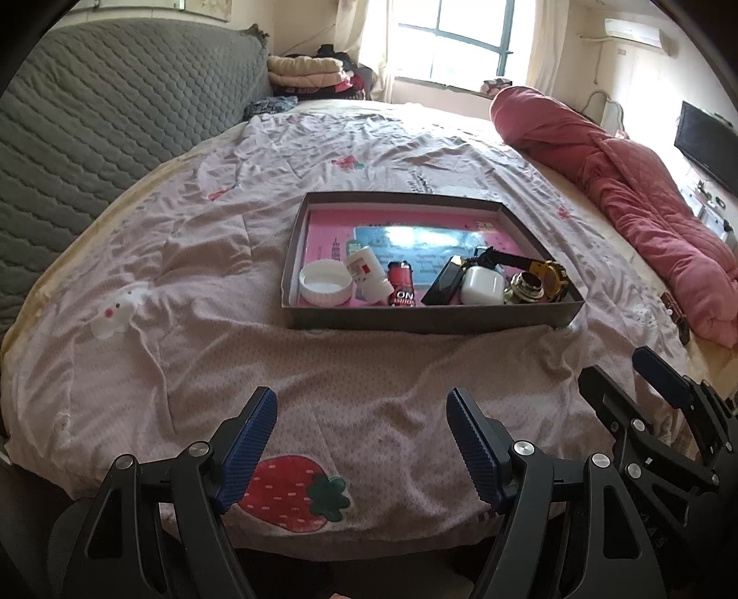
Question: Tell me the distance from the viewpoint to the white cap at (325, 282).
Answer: 25.4 cm

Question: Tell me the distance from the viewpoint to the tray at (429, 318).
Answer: 22.9 cm

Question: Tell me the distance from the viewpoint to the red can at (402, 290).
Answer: 25.8 cm

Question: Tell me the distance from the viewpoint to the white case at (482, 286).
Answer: 25.7 cm

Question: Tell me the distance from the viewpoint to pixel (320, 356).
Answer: 21.6 cm

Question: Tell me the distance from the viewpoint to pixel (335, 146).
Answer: 59.9 cm

